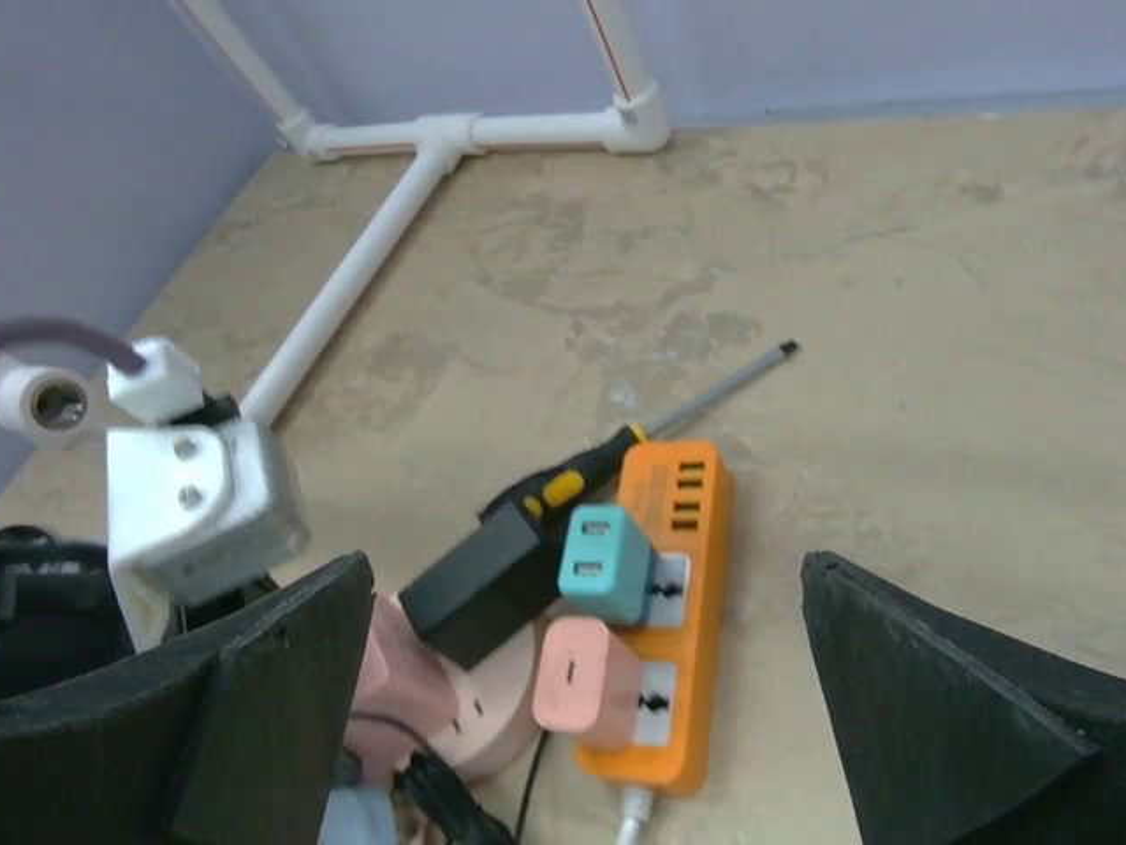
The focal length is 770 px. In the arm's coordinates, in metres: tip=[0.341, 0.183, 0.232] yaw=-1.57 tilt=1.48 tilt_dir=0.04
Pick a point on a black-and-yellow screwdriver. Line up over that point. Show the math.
Black-and-yellow screwdriver: pixel (553, 488)
Spot straight below the gripper: (788, 804)
Error right in the image ≈ -0.092 m
Error up in the image ≈ 0.151 m
Image right, in the arm's axes = (cos(yaw), sin(yaw)) = (cos(-1.57), sin(-1.57)) = (0.001, -1.000)
Image up, in the arm's axes = (-sin(yaw), cos(yaw)) = (1.000, 0.001)
Move = error right × image right + error up × image up = -0.092 × (0.001, -1.000) + 0.151 × (1.000, 0.001) = (0.151, 0.092) m
Target = tip + move = (0.341, 0.183) + (0.151, 0.092) = (0.492, 0.275) m
Distance to move = √(0.151² + 0.092²) = 0.177 m
Already lined up (within 0.02 m)? 0.177 ≥ 0.02, so no
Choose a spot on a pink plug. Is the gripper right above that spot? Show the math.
Pink plug: pixel (590, 676)
Spot straight below the gripper: (788, 804)
Error right in the image ≈ -0.056 m
Error up in the image ≈ 0.034 m
Image right, in the arm's axes = (cos(yaw), sin(yaw)) = (cos(-1.57), sin(-1.57)) = (0.001, -1.000)
Image up, in the arm's axes = (-sin(yaw), cos(yaw)) = (1.000, 0.001)
Move = error right × image right + error up × image up = -0.056 × (0.001, -1.000) + 0.034 × (1.000, 0.001) = (0.034, 0.056) m
Target = tip + move = (0.341, 0.183) + (0.034, 0.056) = (0.375, 0.239) m
Distance to move = √(0.034² + 0.056²) = 0.066 m
Lined up (within 0.02 m)? 0.066 ≥ 0.02, so no
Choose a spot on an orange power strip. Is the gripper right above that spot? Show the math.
Orange power strip: pixel (672, 479)
Spot straight below the gripper: (788, 804)
Error right in the image ≈ -0.027 m
Error up in the image ≈ 0.139 m
Image right, in the arm's axes = (cos(yaw), sin(yaw)) = (cos(-1.57), sin(-1.57)) = (0.001, -1.000)
Image up, in the arm's axes = (-sin(yaw), cos(yaw)) = (1.000, 0.001)
Move = error right × image right + error up × image up = -0.027 × (0.001, -1.000) + 0.139 × (1.000, 0.001) = (0.139, 0.027) m
Target = tip + move = (0.341, 0.183) + (0.139, 0.027) = (0.480, 0.210) m
Distance to move = √(0.139² + 0.027²) = 0.142 m
Lined up (within 0.02 m)? 0.142 ≥ 0.02, so no
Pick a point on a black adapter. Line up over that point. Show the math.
Black adapter: pixel (486, 588)
Spot straight below the gripper: (788, 804)
Error right in the image ≈ -0.105 m
Error up in the image ≈ 0.080 m
Image right, in the arm's axes = (cos(yaw), sin(yaw)) = (cos(-1.57), sin(-1.57)) = (0.001, -1.000)
Image up, in the arm's axes = (-sin(yaw), cos(yaw)) = (1.000, 0.001)
Move = error right × image right + error up × image up = -0.105 × (0.001, -1.000) + 0.080 × (1.000, 0.001) = (0.080, 0.105) m
Target = tip + move = (0.341, 0.183) + (0.080, 0.105) = (0.421, 0.288) m
Distance to move = √(0.080² + 0.105²) = 0.132 m
Already lined up (within 0.02 m)? 0.132 ≥ 0.02, so no
